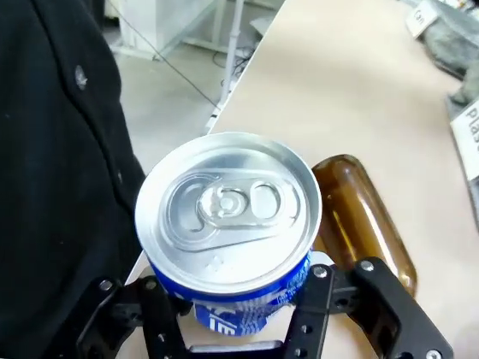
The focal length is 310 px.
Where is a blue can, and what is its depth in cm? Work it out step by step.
Location: (229, 208)
Edge pixels: (166, 290), (299, 157)
Size in the image = sqrt((299 - 166)^2 + (290 - 157)^2) = 188 px
Actual size ≈ 6.4 cm
Distance = focal length * actual size / size in the image = 310 * 6.4 / 188 = 10.6 cm
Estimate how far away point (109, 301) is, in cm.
9.5
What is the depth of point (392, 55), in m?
0.460
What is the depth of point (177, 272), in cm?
9.0
